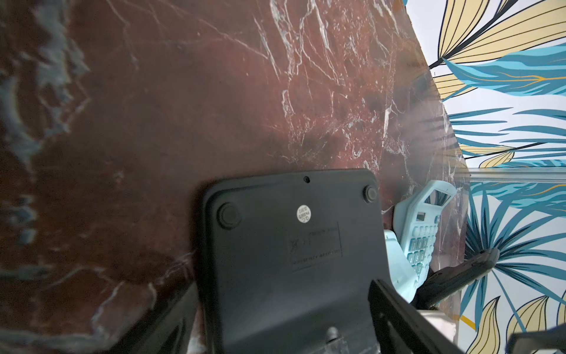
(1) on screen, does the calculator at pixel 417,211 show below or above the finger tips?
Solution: Above.
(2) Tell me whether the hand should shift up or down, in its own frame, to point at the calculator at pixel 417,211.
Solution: Down.
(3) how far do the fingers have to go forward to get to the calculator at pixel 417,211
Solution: 13.0 cm.
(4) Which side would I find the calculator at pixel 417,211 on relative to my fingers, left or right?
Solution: Right.
